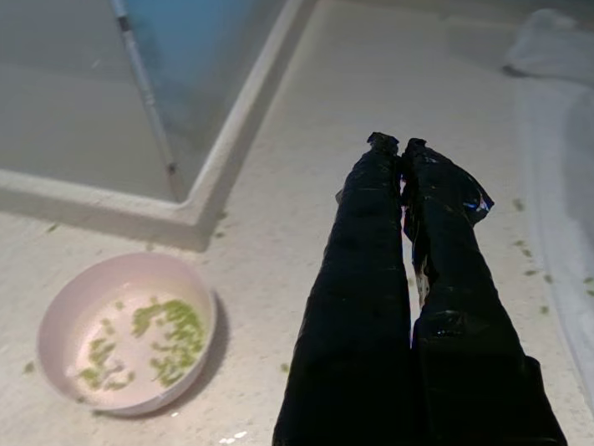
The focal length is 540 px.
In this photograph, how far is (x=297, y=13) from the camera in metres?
0.627

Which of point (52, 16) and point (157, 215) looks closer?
point (52, 16)

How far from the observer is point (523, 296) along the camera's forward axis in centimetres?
43.5

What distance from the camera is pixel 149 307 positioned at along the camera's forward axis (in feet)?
1.416

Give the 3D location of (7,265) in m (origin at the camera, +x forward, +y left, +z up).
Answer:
(0.473, 0.241, -0.035)

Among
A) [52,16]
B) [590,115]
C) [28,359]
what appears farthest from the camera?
[590,115]

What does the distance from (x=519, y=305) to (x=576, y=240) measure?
3.56 inches

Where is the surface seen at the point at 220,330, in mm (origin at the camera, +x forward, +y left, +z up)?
(432, 58, -83)

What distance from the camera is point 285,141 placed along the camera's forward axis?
0.548 metres

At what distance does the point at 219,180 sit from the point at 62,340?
17.4cm

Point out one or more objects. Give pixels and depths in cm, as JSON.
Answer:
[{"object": "bowl", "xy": [76, 305], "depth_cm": 41.6}]

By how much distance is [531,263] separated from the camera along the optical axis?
17.85 inches

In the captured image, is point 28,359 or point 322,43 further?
point 322,43

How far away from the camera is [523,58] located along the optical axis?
1.940ft

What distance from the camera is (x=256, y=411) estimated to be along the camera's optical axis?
395mm

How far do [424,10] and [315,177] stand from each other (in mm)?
312

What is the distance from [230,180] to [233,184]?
0.043 ft

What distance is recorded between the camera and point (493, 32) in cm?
64.5
